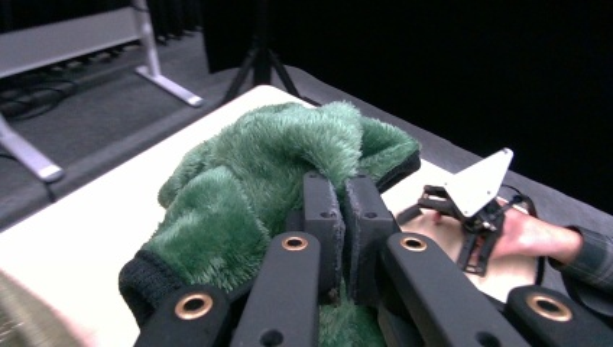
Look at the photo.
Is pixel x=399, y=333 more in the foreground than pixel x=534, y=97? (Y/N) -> Y
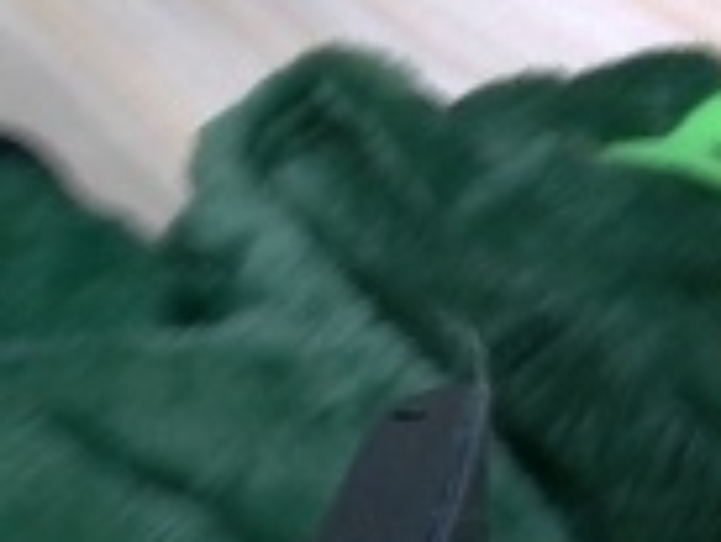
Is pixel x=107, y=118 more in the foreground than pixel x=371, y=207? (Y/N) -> N
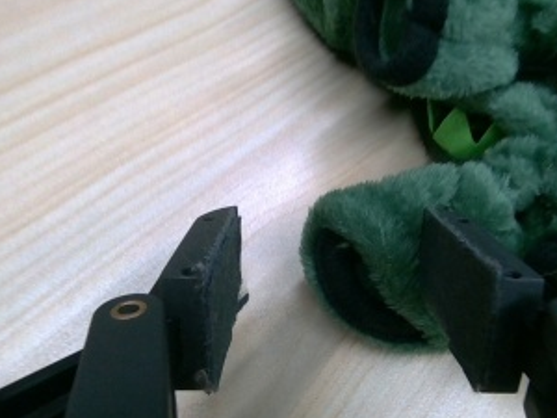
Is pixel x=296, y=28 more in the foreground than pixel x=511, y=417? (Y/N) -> N
